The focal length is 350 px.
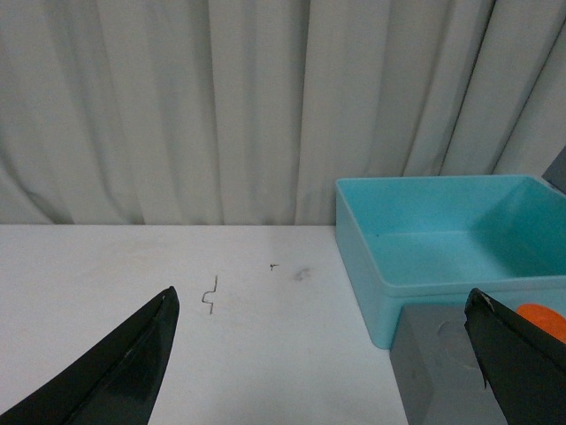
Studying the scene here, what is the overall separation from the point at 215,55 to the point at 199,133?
0.112 meters

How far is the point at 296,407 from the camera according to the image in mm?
336

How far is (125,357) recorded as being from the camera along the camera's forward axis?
0.072 meters

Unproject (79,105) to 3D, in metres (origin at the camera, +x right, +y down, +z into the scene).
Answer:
(-0.273, -0.150, 0.470)

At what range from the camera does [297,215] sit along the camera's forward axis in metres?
0.594

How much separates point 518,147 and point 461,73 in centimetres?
15.8

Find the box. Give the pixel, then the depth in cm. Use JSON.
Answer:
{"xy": [425, 235], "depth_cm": 58.1}

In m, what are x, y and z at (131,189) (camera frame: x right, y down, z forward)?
(-0.241, -0.044, 0.561)

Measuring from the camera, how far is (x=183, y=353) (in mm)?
387

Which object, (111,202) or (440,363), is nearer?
(440,363)

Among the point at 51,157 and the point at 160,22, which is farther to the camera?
the point at 51,157

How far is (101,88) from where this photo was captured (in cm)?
46.9

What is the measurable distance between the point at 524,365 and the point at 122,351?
0.288 ft

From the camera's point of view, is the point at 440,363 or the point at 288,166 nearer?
the point at 440,363

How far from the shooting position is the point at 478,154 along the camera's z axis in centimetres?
53.3

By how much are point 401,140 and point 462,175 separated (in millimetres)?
119

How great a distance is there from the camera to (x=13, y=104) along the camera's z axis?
18.82 inches

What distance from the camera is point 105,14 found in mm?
406
